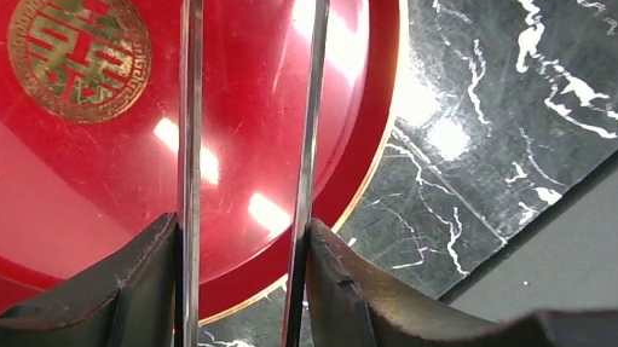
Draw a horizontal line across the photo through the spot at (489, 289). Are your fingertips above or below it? The fingertips appear above the spot at (489, 289) in the photo.
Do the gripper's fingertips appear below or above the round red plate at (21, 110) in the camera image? The gripper's fingertips appear below the round red plate at (21, 110) in the camera image.
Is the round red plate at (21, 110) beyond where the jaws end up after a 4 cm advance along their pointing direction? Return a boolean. true
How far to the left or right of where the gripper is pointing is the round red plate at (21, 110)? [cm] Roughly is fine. Centering the tool tip on the round red plate at (21, 110) calls for a sideways translation of 12 cm left.
